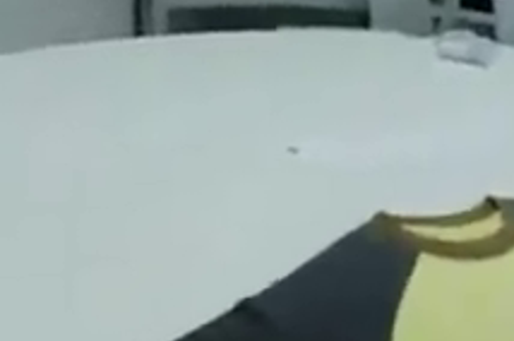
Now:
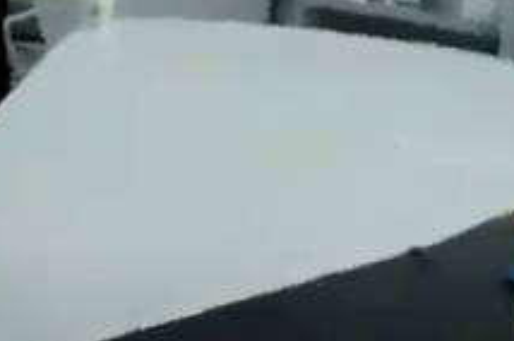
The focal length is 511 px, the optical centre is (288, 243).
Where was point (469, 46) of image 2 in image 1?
[338, 23]
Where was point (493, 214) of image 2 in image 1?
[353, 225]
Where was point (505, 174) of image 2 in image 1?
[369, 167]
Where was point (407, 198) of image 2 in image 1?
[247, 226]
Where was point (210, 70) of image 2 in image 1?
[41, 106]
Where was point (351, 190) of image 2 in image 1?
[181, 230]
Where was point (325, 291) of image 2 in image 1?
out of view
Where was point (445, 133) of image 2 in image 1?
[298, 131]
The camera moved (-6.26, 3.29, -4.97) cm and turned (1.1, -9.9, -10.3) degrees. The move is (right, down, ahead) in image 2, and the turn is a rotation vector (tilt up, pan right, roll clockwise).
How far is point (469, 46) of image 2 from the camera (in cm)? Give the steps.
Same point in image 1: (338, 23)
Lens distortion: too large to triangulate
Depth by eye ≈ 255.3 cm
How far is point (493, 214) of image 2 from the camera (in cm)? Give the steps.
Same point in image 1: (353, 225)
Lens distortion: too large to triangulate
Depth by eye ≈ 41.2 cm
